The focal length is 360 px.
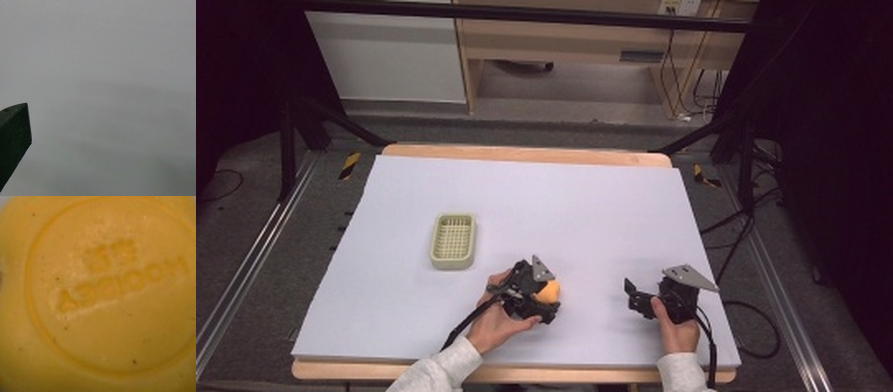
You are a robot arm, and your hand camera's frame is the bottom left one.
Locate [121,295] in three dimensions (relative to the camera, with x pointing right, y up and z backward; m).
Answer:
(0.004, 0.000, -0.068)

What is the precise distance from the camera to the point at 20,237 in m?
0.072

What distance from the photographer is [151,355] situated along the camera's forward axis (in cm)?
6.7

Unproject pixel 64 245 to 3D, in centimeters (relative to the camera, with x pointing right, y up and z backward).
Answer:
(-0.7, 0.9, -6.9)

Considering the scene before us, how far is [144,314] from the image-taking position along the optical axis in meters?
0.067

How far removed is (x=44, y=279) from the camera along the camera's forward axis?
6.8 cm

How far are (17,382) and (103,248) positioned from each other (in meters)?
0.029

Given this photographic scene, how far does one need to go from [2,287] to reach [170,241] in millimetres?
34

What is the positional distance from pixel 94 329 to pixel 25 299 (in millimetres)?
14

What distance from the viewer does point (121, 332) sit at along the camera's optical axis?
67 mm

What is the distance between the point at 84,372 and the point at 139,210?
32 mm

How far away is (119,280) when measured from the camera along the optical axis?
2.67 inches

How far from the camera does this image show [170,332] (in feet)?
0.221

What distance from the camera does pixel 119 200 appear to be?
2.82 inches

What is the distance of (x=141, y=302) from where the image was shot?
6.7cm

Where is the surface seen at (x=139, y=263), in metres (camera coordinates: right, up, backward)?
(0.008, 0.006, -0.068)

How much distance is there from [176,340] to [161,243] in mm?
18
